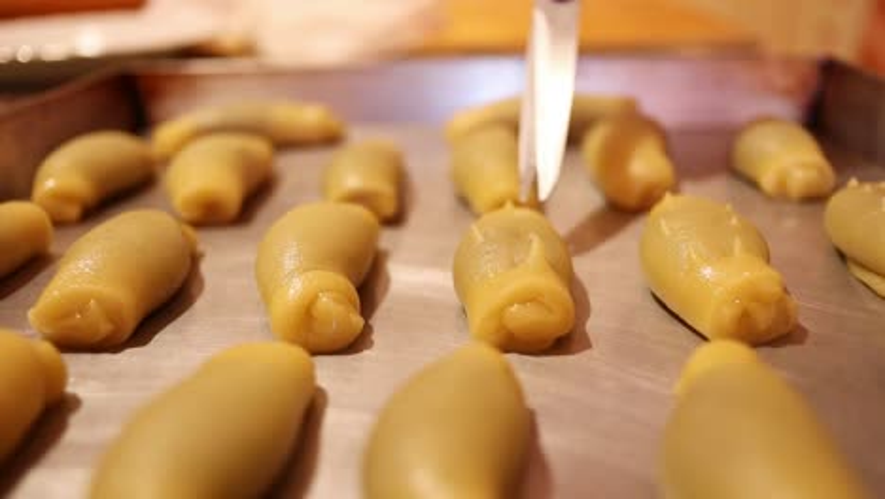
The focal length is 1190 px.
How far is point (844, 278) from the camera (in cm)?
42.3
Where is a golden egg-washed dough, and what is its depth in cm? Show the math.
Location: (252, 121)
Edge pixels: (154, 131), (339, 120)
Apparent size = sqrt((339 - 154)^2 + (131 - 120)^2) = 185 px
Actual size ≈ 8.5 cm
Distance from the camera = focal length * actual size / apparent size = 1190 * 8.5 / 185 = 54.7 cm
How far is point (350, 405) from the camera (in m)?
0.370
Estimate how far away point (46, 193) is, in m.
0.463
